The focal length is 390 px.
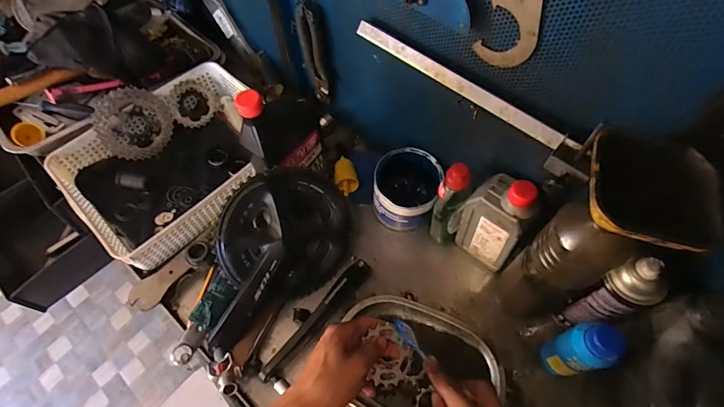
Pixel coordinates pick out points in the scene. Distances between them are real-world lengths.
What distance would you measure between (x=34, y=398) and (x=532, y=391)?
1600mm

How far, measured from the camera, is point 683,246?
279 mm

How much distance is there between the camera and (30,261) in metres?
1.06

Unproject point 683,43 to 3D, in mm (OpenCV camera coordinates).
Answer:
(238, -118, 291)

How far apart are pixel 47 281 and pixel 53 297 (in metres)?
0.06

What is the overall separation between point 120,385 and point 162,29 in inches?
46.52

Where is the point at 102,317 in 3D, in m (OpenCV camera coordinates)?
(-0.966, 0.426, 1.465)

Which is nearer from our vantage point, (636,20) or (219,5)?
(636,20)

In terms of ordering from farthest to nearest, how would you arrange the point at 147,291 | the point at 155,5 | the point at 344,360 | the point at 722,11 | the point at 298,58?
the point at 155,5 → the point at 298,58 → the point at 147,291 → the point at 344,360 → the point at 722,11

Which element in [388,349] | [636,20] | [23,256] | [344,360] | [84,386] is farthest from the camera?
[84,386]

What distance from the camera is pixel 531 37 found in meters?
0.37

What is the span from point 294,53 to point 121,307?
1.28 meters

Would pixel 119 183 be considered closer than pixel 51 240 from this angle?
Yes

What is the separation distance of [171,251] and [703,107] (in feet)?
2.16

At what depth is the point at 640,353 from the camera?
423 millimetres

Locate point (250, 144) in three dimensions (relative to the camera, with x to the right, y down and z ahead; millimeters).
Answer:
(-140, -74, 493)

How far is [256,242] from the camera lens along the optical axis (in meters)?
0.54

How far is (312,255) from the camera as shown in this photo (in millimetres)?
581

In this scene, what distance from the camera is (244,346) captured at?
1.751 feet

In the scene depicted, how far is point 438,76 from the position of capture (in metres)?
0.45

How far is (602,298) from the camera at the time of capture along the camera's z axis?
0.44 m

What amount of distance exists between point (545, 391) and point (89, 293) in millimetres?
1588
